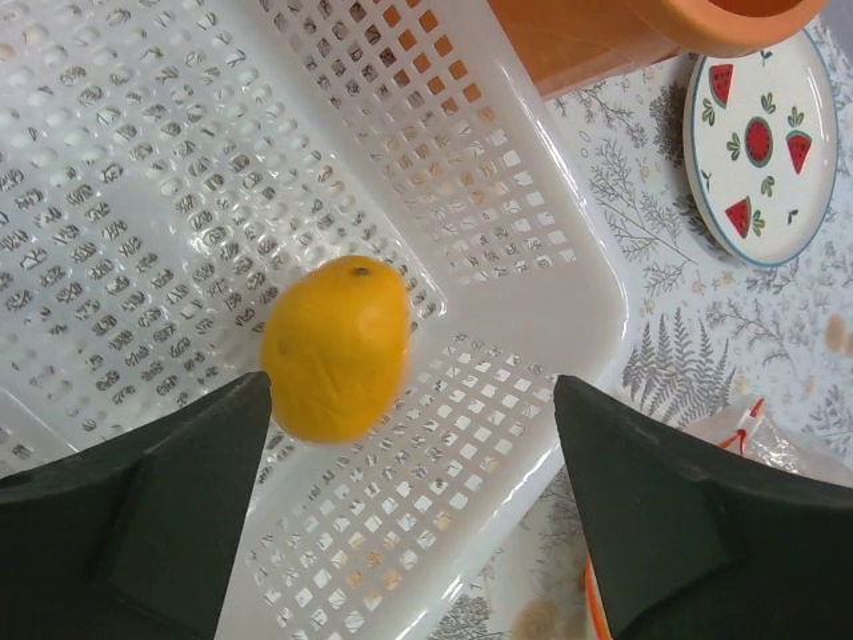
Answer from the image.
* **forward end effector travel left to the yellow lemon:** 4.1 cm
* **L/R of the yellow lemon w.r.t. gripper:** Left
